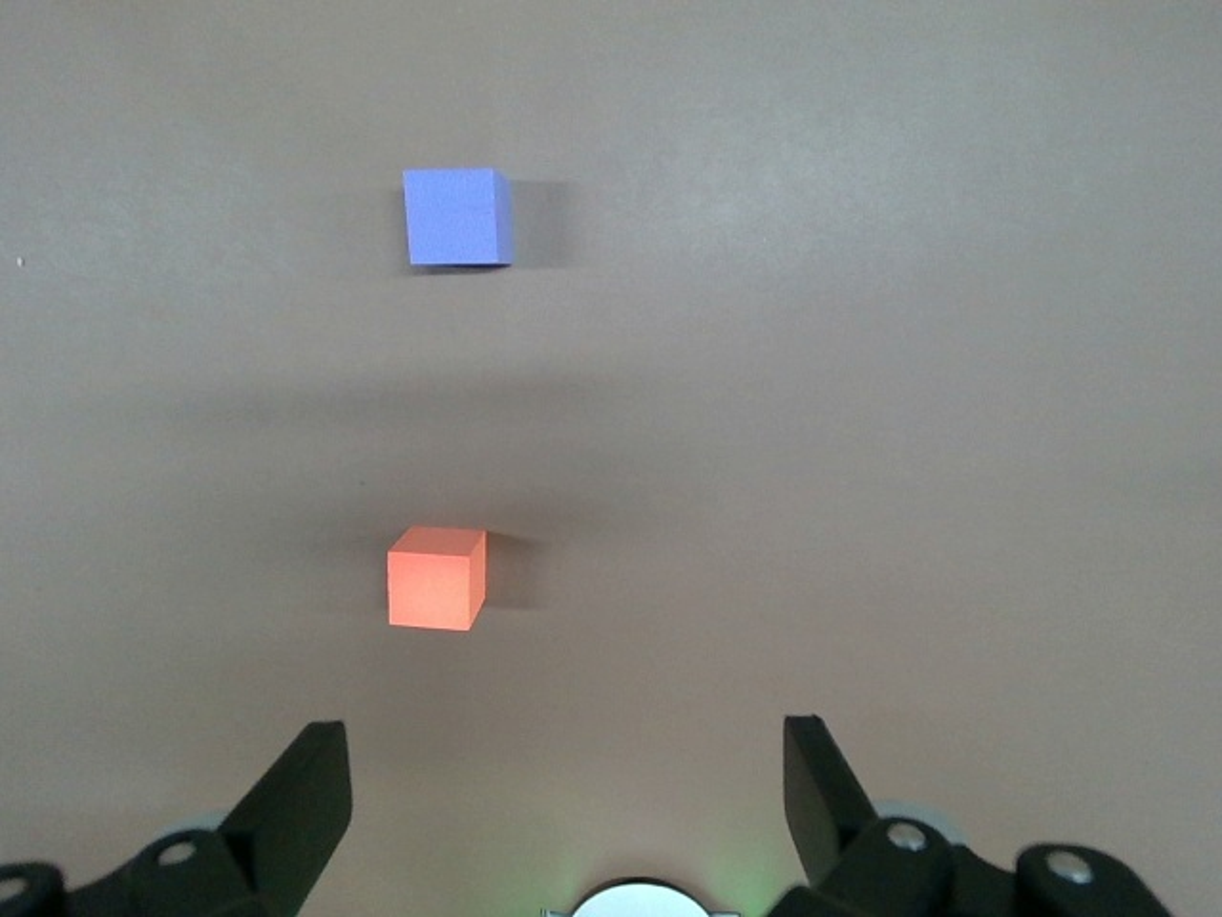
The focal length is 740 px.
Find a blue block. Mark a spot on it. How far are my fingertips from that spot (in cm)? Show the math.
Where the fingertips would meet: at (566, 730), depth ≈ 16.4 cm
Blue block: at (461, 209), depth ≈ 48.4 cm
Forward = object depth - fingertip depth = 48.4 - 16.4 = 32.0 cm
Right of the fingertips ≈ -9.0 cm
Down from the fingertips ≈ -22.5 cm
Distance = √(forward² + right² + down²) = √(32.0² + (-9.0)² + (-22.5)²) = 40.1 cm
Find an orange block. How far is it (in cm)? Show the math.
Location: (434, 564)
Edge pixels: (437, 528), (437, 627)
Span in pixels = 627 - 528 = 99 px
True span ≈ 7.8 cm
Depth = focal length · true span / span in pixels = 740 · 7.8 / 99 = 58.3 cm
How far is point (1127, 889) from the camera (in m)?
0.09
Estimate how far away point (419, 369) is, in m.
0.57
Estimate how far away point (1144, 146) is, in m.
0.51
